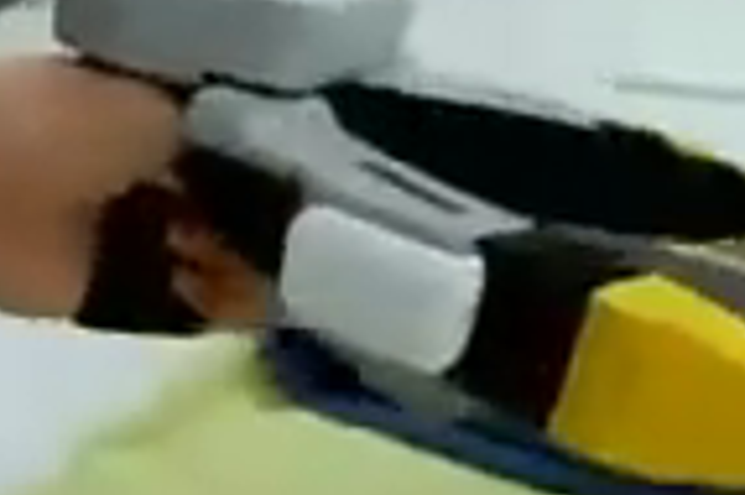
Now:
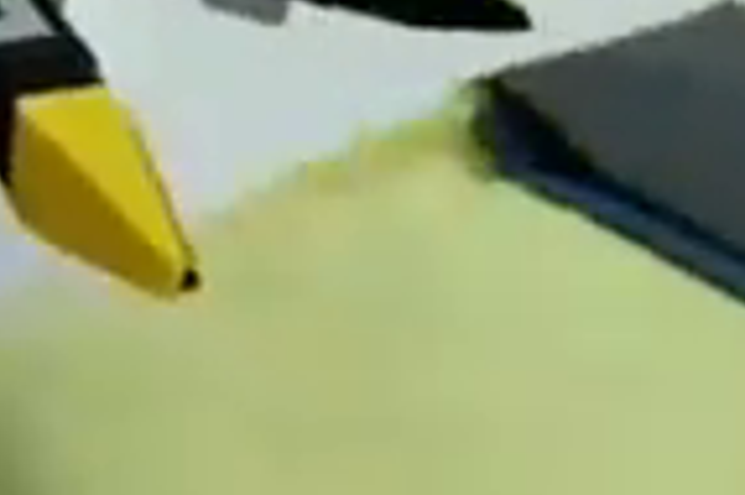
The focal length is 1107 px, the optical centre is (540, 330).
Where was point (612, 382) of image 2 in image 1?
out of view
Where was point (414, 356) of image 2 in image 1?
out of view
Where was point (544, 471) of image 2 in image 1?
out of view
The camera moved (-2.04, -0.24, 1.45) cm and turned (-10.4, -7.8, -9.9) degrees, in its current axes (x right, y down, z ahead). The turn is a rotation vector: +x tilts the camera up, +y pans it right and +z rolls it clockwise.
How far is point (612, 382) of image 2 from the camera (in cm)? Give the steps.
In image 1: out of view, so can't triangulate
Estimated depth ≈ 29.7 cm
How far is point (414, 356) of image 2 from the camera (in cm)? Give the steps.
In image 1: out of view, so can't triangulate
Estimated depth ≈ 31.6 cm
